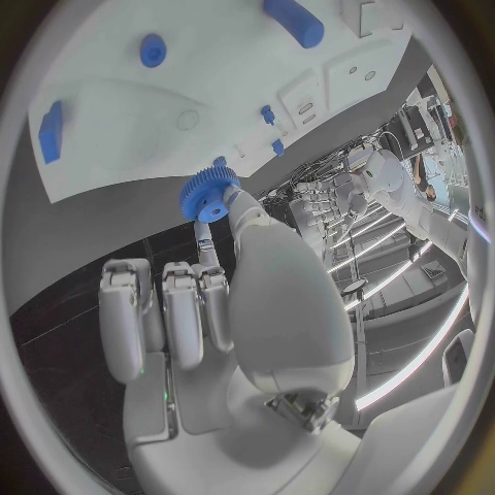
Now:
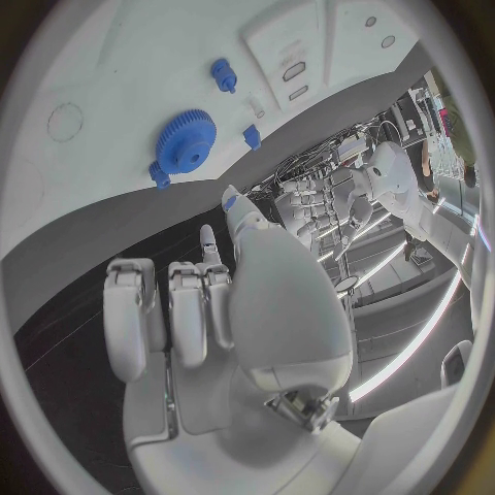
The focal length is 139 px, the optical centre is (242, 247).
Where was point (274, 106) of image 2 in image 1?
[293, 128]
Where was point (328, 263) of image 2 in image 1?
[341, 275]
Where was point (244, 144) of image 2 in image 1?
[272, 152]
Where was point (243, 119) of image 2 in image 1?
[273, 136]
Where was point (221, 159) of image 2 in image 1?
[254, 162]
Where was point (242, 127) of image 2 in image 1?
[272, 140]
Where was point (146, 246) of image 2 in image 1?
[173, 238]
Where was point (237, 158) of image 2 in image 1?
[264, 162]
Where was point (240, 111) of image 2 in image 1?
[272, 131]
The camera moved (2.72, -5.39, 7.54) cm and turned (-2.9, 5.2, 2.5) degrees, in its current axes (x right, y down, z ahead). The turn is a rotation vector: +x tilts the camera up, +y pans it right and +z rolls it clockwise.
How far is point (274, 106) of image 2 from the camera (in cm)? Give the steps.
Match in image 1: (293, 128)
Lens distortion: too large to triangulate
Depth ≈ 13.4 cm
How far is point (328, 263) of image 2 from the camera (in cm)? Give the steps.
Match in image 1: (341, 275)
Lens distortion: too large to triangulate
Depth ≈ 414.5 cm
